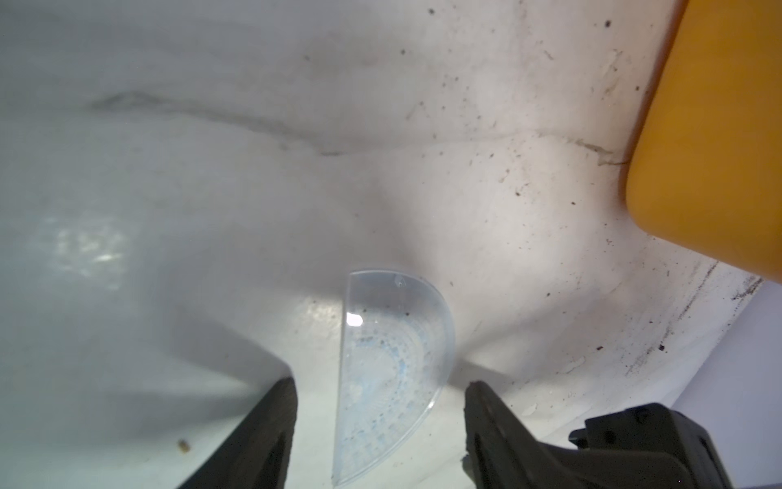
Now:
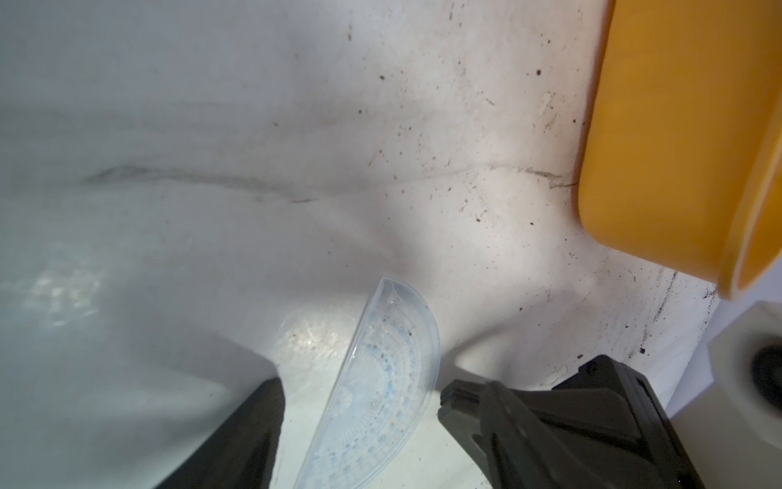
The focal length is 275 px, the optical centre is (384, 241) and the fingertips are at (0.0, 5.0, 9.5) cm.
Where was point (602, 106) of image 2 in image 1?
[673, 72]
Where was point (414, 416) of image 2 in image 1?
[424, 408]
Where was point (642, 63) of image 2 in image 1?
[732, 19]
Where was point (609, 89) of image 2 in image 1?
[685, 51]
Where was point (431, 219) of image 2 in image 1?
[468, 187]
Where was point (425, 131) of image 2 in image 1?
[473, 83]
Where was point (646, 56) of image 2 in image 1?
[739, 10]
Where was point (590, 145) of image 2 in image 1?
[652, 118]
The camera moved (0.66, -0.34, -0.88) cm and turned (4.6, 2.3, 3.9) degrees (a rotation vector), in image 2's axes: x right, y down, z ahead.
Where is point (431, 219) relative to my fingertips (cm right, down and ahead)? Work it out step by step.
Match in image 1: (468, 187)
Lens distortion: small
Corrected for the turn = (468, 187) rotated by (-4.6, -2.3, -3.9) degrees = (452, 205)
Disparity in x = 452 − 431 = 21 px
Pixels from centre = 452 − 384 = 68 px
Depth = (focal length × move right − pixels from centre × move ahead) / disparity = (275 × 0.66 − 68 × (-0.88)) / 21 = (181.5 − (-59.84)) / 21 = 241.34 / 21 = 11.5 cm
Right of the camera = (x − centre x) × depth / focal length = (431 − 384) × 11.5 / 275 = 2.0 cm
Down from the camera = (y − centre y) × depth / focal length = (219 − 241) × 11.5 / 275 = -0.9 cm
From the fingertips = (right, down, depth) − fingertips = (2.0, -0.9, 11.5) − (0.0, 5.0, 9.5) = (2.0, -5.9, 2.0) cm
Between the fingers? no
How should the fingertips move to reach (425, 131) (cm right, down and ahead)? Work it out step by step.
Match in image 1: (473, 83)
Lens distortion: small
Corrected for the turn = (473, 83) rotated by (-4.6, -2.3, -3.9) degrees = (448, 108)
Disparity in x = 448 − 425 = 23 px
Pixels from centre = 448 − 384 = 64 px
Depth = (focal length × move right − pixels from centre × move ahead) / disparity = (275 × 0.66 − 64 × (-0.88)) / 23 = (181.5 − (-56.32)) / 23 = 237.82 / 23 = 10.3 cm
Right of the camera ≈ 1.5 cm
Down from the camera ≈ -3.9 cm
From the fingertips = (right, down, depth) − fingertips = (1.5, -3.9, 10.3) − (0.0, 5.0, 9.5) = (1.5, -8.9, 0.8) cm
Between the fingers? no
